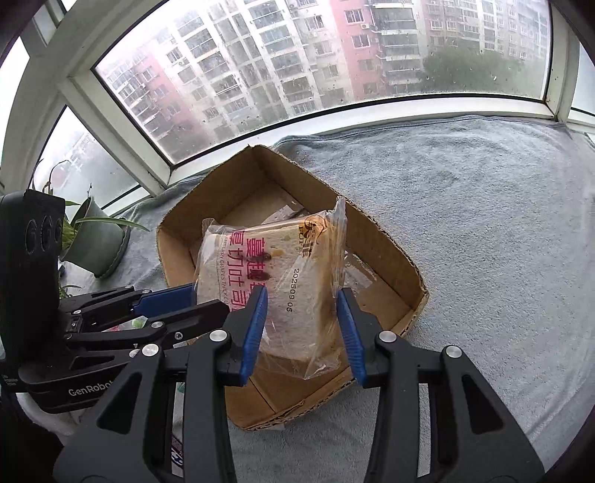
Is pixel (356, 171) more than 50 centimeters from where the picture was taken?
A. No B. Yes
A.
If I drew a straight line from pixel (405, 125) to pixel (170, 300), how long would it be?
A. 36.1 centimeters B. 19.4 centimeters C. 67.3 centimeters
A.
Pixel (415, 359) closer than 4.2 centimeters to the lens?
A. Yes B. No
B.
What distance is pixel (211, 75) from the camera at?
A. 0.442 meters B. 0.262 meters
B.
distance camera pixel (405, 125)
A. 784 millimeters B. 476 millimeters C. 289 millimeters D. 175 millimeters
C.
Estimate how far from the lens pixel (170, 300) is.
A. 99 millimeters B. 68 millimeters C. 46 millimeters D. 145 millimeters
D.
